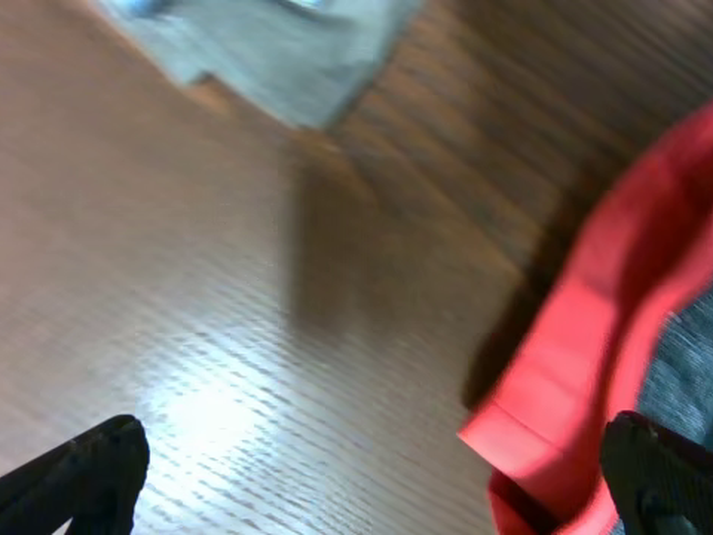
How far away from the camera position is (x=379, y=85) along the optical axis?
172 mm

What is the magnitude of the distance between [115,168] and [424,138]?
0.361 feet

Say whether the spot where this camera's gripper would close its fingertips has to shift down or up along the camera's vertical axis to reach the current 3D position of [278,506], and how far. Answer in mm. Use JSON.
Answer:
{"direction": "down", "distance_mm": 55}

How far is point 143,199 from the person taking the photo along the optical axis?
17.4cm

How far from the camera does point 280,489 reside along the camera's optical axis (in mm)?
180

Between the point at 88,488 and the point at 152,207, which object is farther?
the point at 152,207

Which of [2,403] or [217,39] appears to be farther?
[2,403]

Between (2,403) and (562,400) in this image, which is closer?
(562,400)

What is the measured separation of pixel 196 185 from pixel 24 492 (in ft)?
0.407

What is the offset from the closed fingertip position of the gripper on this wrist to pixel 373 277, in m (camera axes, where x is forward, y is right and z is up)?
(0.081, 0.003, 0.030)

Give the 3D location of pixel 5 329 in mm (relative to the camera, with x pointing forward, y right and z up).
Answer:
(175, -125, -22)

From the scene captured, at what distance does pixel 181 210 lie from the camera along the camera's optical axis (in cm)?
17.4

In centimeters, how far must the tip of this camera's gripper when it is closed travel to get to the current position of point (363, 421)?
8.7

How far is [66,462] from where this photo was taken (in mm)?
74

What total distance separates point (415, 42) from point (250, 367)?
132 millimetres

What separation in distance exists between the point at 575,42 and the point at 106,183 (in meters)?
0.177

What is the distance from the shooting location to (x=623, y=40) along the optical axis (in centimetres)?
17.3

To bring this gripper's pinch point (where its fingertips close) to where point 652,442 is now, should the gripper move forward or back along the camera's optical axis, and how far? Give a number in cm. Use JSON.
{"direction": "back", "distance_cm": 1.8}

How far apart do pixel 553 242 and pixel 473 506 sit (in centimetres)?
10.4

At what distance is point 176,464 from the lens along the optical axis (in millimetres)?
179

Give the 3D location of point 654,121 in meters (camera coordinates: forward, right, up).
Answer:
(0.174, 0.111, 0.055)

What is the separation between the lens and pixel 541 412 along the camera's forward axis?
0.508 feet

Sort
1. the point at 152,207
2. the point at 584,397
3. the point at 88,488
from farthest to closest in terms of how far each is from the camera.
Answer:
the point at 152,207
the point at 584,397
the point at 88,488

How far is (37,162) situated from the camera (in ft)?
0.565

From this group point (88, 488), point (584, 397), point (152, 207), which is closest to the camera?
point (88, 488)

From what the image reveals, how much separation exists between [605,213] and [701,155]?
1.53 inches

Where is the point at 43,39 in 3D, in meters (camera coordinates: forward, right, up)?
(0.170, -0.108, 0.079)
